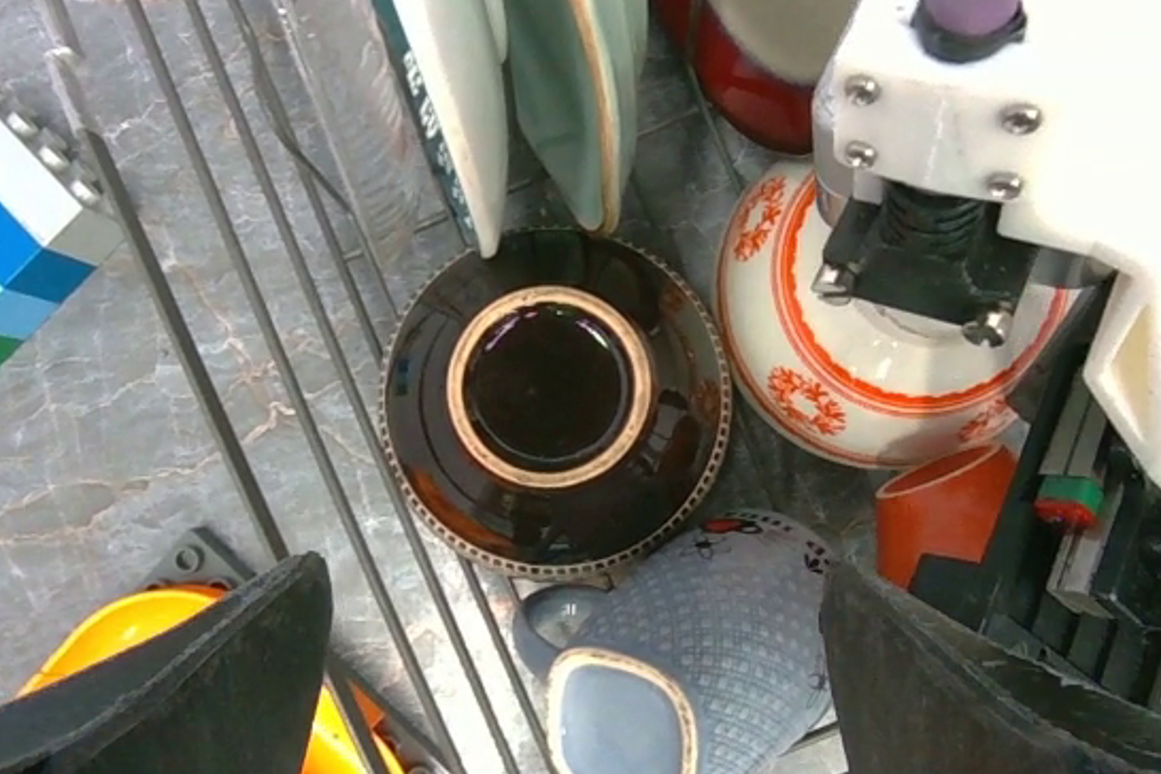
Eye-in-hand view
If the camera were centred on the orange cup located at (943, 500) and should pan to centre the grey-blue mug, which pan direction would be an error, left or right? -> right
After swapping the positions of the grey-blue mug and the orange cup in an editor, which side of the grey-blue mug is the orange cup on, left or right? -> left
